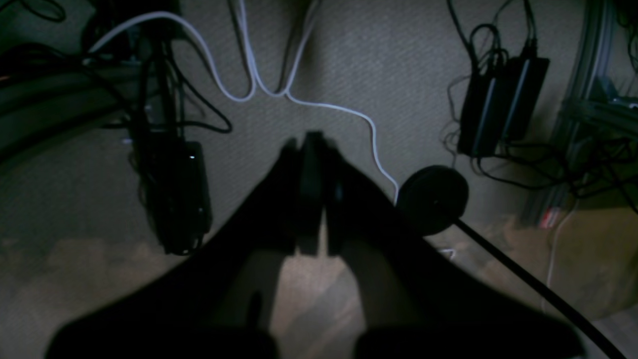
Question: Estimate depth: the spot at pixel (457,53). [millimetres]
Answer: It's roughly 563 mm from the lens.

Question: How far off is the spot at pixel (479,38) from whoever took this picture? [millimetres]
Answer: Looks like 560 mm.

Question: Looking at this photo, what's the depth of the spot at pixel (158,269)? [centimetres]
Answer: 61.8 cm from the camera.

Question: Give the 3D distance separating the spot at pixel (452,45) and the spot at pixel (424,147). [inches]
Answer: Roughly 8.3 in.

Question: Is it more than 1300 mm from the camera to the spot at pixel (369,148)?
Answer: no

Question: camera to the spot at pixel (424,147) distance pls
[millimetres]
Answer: Maybe 630 mm.

